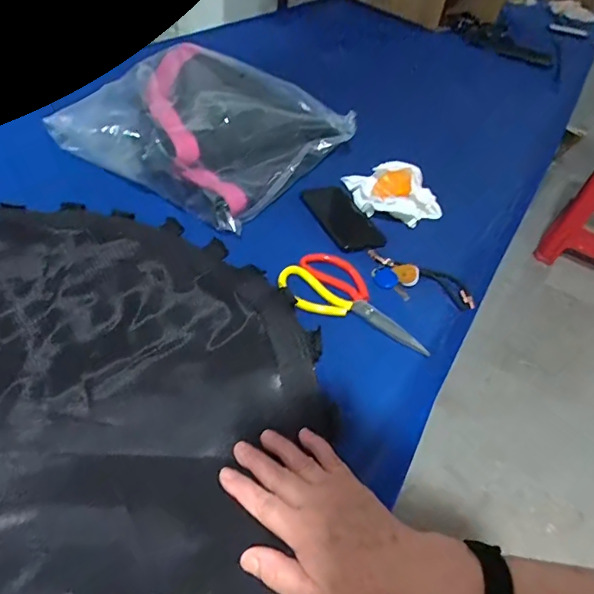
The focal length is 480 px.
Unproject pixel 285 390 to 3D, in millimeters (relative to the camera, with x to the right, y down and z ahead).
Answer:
(-12, 94, 480)

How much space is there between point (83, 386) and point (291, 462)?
219 millimetres

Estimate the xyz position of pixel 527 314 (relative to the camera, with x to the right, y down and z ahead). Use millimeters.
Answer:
(1035, 81, 2146)

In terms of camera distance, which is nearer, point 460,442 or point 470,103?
point 470,103

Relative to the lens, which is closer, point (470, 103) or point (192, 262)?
point (192, 262)

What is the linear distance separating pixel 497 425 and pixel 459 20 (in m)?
1.446

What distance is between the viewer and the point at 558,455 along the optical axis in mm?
1366

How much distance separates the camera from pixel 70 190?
0.725m

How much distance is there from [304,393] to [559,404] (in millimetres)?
1209

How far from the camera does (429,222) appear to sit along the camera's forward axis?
2.524 feet

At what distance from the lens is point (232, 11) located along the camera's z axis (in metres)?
1.782

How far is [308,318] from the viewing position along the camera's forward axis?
0.597m

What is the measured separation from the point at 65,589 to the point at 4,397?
0.628 feet

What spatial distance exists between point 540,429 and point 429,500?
46.2 centimetres

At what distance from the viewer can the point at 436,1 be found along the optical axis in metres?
1.731

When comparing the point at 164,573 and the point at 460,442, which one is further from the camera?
the point at 460,442

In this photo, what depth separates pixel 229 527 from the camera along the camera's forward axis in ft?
1.311

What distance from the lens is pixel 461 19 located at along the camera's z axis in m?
1.750

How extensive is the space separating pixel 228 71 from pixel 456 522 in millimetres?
1140

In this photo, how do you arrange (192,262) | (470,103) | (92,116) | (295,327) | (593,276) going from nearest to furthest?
1. (295,327)
2. (192,262)
3. (92,116)
4. (470,103)
5. (593,276)

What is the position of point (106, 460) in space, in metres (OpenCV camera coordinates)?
(-0.173, 0.148, 0.432)

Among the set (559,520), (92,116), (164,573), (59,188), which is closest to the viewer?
(164,573)

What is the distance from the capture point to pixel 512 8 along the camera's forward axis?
83.37 inches
